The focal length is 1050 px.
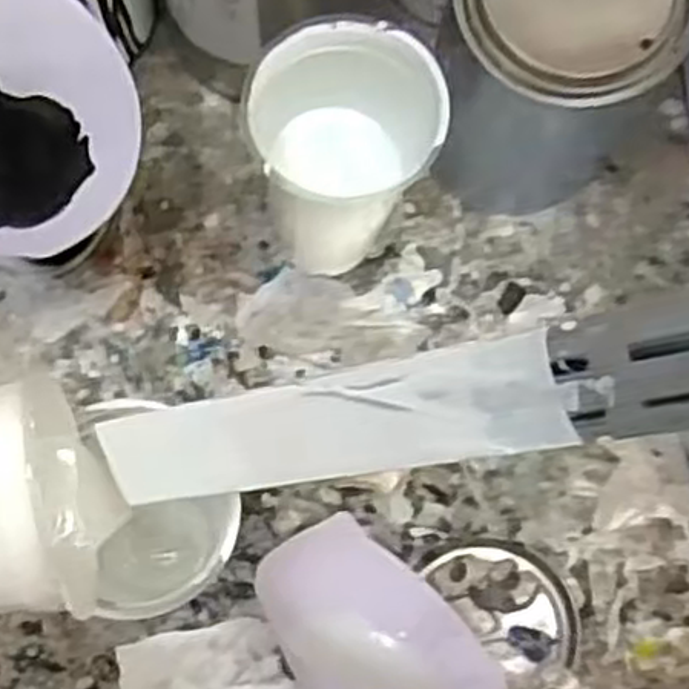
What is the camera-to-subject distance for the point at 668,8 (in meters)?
0.480

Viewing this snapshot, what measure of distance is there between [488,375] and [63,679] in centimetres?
33.8

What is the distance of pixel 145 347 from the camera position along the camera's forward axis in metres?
0.561

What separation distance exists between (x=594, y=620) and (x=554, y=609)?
2.8 cm

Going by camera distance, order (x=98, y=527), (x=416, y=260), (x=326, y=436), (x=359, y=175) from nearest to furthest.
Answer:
1. (x=326, y=436)
2. (x=98, y=527)
3. (x=359, y=175)
4. (x=416, y=260)

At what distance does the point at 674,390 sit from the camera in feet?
0.821

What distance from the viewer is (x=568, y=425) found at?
26.7 centimetres

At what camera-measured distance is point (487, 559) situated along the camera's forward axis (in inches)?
21.16

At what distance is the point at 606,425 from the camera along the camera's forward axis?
0.261 meters

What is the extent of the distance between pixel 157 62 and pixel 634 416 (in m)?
0.418

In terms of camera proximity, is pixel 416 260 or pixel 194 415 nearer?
pixel 194 415

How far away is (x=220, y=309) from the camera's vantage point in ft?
1.862

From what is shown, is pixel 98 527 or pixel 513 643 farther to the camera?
pixel 513 643

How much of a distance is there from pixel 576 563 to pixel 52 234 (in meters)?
0.310

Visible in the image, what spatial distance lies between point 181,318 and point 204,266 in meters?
0.032

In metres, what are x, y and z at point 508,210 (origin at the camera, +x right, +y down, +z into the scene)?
(0.088, -0.072, 0.593)

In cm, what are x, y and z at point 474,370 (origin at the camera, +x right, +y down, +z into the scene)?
(3.3, 0.7, 27.3)

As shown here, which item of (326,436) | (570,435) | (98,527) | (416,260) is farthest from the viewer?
(416,260)

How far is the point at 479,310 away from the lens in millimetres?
580

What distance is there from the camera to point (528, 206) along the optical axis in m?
0.594

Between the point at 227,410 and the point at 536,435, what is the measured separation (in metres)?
0.096

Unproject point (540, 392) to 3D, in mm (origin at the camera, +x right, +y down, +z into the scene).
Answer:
(48, 12, 267)

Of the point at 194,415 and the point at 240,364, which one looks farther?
the point at 240,364
